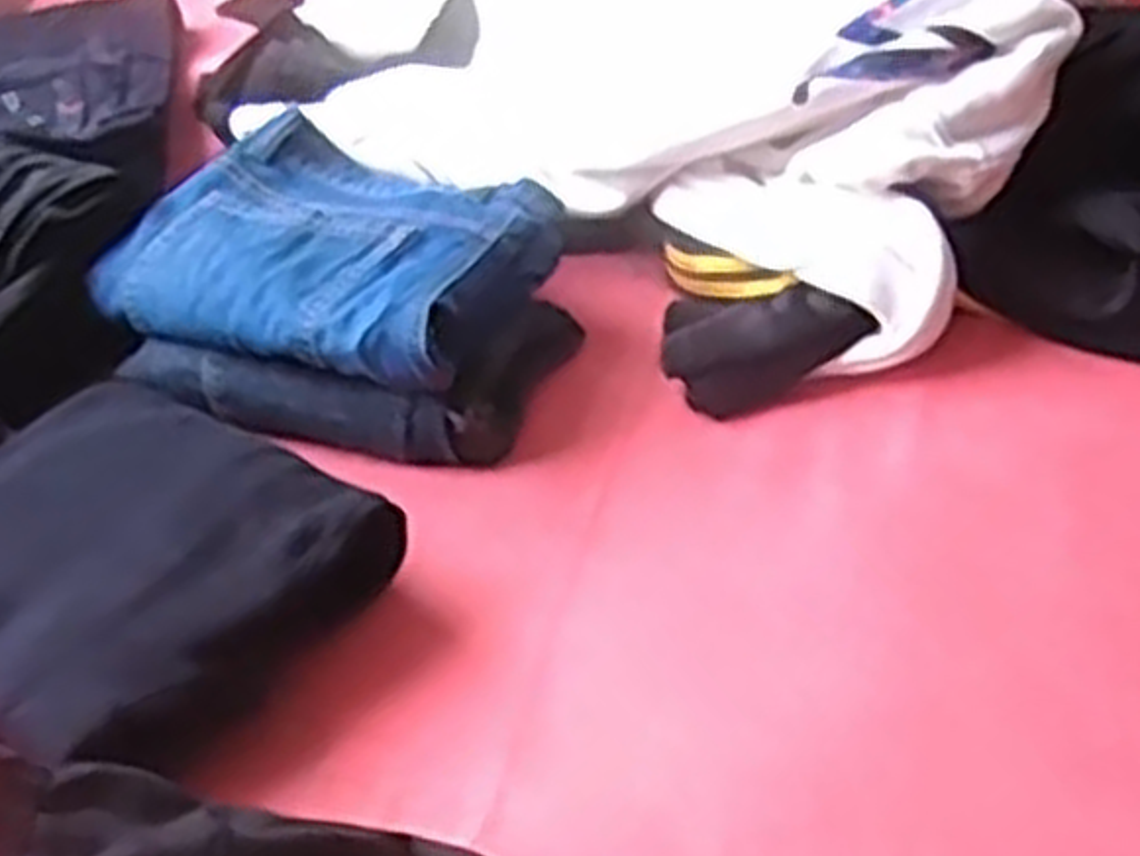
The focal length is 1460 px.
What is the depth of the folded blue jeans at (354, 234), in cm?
88.1
